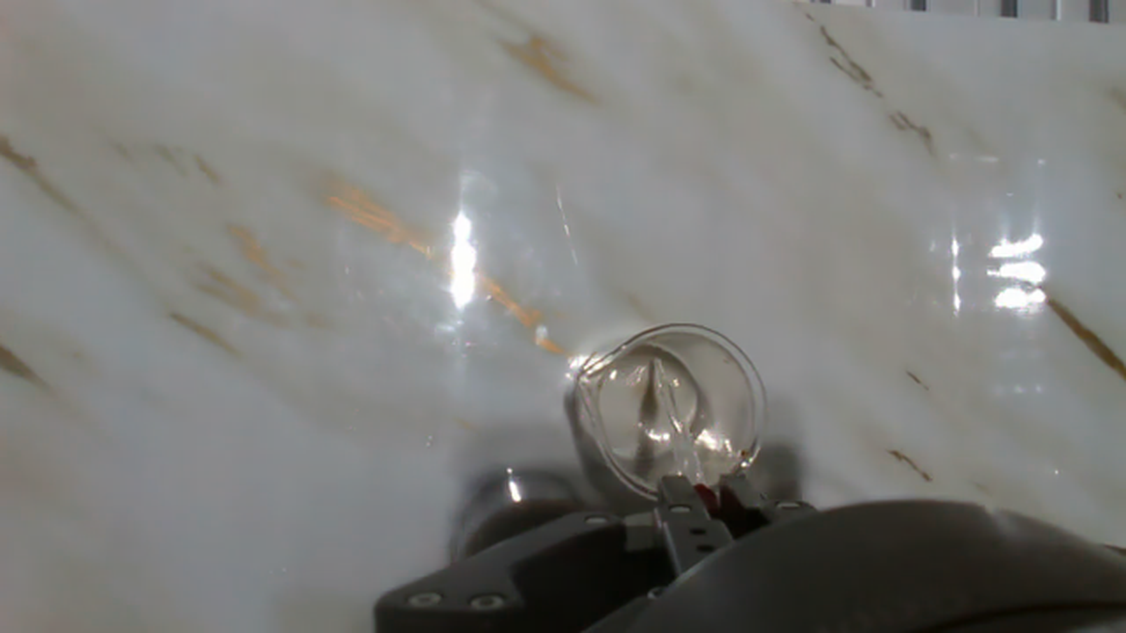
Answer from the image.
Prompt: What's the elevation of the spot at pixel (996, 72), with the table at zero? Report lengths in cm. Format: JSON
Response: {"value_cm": 0.0}

